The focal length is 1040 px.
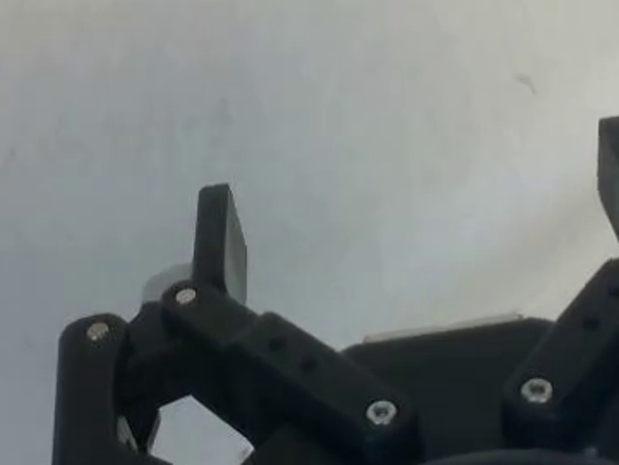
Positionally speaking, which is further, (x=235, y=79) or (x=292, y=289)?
(x=292, y=289)

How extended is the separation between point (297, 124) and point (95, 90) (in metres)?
0.088

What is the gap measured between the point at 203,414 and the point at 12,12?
0.788 ft

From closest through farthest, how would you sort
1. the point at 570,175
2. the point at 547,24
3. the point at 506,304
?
1. the point at 547,24
2. the point at 570,175
3. the point at 506,304

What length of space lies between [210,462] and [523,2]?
0.307 m

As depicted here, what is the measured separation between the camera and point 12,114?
1.493 feet

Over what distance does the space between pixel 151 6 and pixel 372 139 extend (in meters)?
0.113

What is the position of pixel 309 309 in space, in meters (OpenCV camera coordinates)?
(0.000, 0.039, 0.527)

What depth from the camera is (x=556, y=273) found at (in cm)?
52.1

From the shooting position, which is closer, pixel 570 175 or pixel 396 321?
pixel 570 175

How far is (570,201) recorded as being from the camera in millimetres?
496

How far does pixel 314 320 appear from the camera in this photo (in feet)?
1.742

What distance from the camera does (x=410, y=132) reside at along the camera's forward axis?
0.471 metres

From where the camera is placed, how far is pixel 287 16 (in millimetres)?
436

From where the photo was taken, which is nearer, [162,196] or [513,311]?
[162,196]

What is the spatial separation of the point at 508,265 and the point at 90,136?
0.210 meters

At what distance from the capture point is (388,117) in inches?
18.33

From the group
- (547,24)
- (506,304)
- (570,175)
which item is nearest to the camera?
(547,24)

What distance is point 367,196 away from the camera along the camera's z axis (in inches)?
19.26

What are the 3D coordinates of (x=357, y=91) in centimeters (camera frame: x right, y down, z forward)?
(2.1, -6.0, 45.8)

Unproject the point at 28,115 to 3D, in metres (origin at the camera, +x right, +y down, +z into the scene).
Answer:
(-0.122, -0.050, 0.456)

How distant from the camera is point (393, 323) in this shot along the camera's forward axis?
534 millimetres

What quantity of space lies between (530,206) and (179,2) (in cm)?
18.8
